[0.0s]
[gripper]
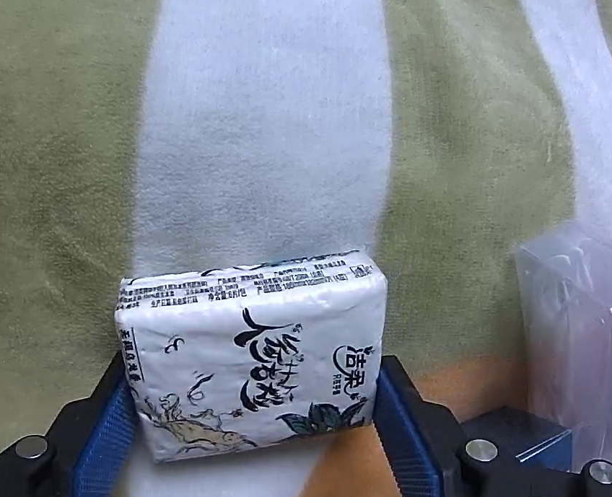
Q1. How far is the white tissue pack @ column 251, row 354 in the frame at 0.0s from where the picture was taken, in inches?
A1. approximately 3.7 in

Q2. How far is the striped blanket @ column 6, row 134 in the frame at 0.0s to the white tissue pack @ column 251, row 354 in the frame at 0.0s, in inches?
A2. approximately 3.5 in

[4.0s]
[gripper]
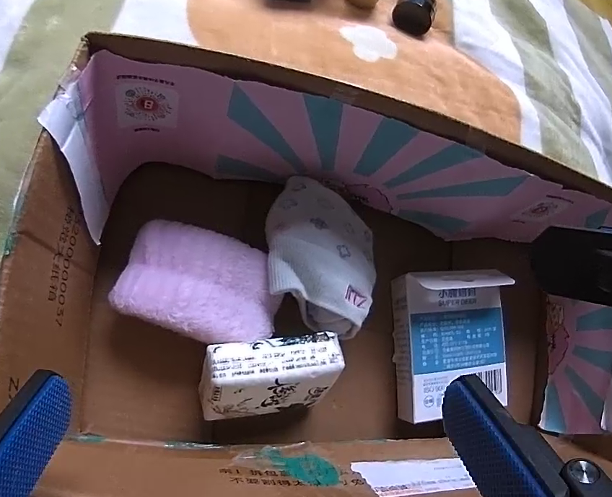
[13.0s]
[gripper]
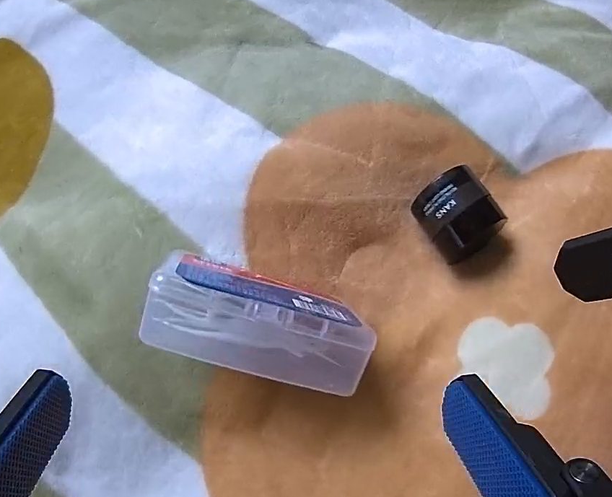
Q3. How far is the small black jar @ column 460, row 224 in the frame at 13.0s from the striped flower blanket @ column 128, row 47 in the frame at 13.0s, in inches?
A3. approximately 9.1 in

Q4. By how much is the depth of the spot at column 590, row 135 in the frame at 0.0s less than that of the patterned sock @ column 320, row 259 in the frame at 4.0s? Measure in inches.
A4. 3.3 in

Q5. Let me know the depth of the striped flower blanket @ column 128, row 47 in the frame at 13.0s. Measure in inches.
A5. approximately 10.1 in

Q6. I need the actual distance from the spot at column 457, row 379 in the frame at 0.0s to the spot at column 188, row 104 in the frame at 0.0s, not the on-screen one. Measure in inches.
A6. approximately 4.3 in

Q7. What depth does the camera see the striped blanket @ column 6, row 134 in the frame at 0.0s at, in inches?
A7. approximately 3.9 in

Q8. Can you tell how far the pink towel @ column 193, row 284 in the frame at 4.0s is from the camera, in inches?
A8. approximately 8.1 in

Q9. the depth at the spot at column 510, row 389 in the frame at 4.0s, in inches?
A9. approximately 10.8 in

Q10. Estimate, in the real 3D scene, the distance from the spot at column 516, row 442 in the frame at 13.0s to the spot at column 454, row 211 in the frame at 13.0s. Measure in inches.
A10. approximately 4.6 in

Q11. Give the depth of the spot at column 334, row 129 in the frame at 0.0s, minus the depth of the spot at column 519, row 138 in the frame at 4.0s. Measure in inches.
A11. -9.5 in

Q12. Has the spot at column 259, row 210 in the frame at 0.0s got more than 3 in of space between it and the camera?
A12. yes

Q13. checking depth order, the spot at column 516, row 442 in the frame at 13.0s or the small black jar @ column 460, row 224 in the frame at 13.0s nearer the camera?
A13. the spot at column 516, row 442 in the frame at 13.0s

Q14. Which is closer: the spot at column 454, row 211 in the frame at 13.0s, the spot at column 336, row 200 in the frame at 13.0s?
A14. the spot at column 454, row 211 in the frame at 13.0s

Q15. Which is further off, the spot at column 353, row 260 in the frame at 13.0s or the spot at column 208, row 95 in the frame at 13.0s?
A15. the spot at column 208, row 95 in the frame at 13.0s

